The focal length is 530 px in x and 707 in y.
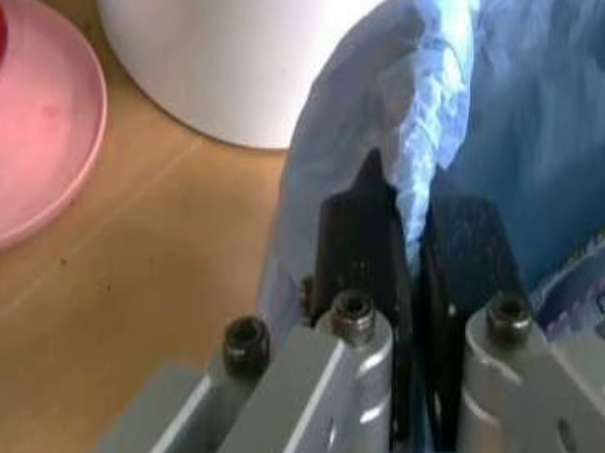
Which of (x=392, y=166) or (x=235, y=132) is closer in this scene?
(x=392, y=166)

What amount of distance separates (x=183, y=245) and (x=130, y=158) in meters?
0.09

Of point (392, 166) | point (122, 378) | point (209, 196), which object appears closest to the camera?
point (392, 166)

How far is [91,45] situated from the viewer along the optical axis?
22.04 inches

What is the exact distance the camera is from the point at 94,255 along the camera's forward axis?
48.3 centimetres

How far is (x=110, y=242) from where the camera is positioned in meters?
0.49

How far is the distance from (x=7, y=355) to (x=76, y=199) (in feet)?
0.37

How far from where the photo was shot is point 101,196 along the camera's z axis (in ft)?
1.66

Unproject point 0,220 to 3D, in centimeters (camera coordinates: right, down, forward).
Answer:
(-24.7, -0.5, 46.5)

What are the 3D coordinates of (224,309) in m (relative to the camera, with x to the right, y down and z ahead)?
(-0.068, 0.055, 0.491)

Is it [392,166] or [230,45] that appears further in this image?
[230,45]

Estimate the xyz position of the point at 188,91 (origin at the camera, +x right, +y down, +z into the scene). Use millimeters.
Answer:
(-107, -98, 515)

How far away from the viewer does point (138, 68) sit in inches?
20.98

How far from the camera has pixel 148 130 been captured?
0.54m

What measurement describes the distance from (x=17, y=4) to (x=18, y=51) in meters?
0.03

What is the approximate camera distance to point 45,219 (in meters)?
0.46

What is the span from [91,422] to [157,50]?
0.811 ft

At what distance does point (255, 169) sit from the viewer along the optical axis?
55.3 cm

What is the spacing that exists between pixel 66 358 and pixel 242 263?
15.5cm

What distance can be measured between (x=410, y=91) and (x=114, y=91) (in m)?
0.48

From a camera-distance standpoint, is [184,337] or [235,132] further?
[235,132]

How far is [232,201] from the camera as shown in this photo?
1.750ft

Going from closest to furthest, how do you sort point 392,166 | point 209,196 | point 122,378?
1. point 392,166
2. point 122,378
3. point 209,196
